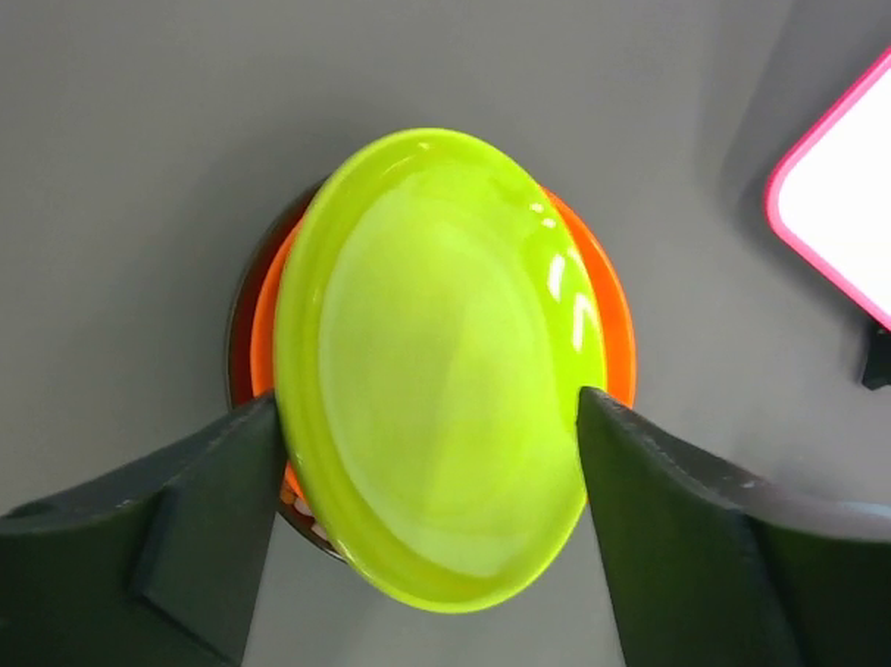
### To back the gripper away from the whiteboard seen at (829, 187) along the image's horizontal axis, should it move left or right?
left

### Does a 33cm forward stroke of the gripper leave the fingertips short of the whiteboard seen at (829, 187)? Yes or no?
no

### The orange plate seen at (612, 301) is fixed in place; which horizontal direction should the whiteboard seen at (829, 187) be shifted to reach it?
left

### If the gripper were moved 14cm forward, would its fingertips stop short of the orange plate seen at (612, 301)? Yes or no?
no

